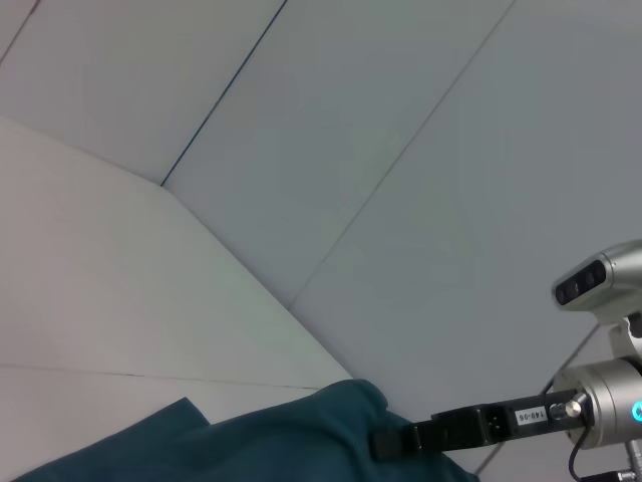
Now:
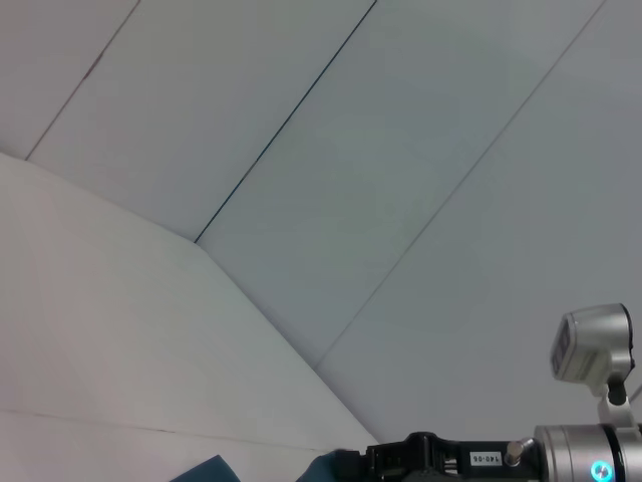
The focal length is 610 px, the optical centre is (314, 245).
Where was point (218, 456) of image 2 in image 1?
[185, 398]
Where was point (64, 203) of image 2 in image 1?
[18, 147]
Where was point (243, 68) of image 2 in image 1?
out of view
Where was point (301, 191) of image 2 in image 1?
[268, 128]
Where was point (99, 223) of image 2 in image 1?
[57, 167]
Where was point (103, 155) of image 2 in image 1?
[57, 95]
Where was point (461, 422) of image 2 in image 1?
[433, 353]
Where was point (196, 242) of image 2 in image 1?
[162, 185]
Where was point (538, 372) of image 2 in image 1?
[507, 301]
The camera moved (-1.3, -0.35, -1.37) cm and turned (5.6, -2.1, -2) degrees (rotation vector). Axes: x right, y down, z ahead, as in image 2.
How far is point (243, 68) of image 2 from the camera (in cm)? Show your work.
Match in image 1: out of view, so can't triangulate
Depth by eye ≈ 105.4 cm
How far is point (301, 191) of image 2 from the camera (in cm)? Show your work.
Match in image 1: (268, 128)
Lens distortion: small
Without the rotation = (268, 128) rotated by (-5.6, 2.1, 2) degrees = (294, 188)
Shift in x = 294 − 301 = -7 px, too small to triangulate
Depth by eye ≈ 111.6 cm
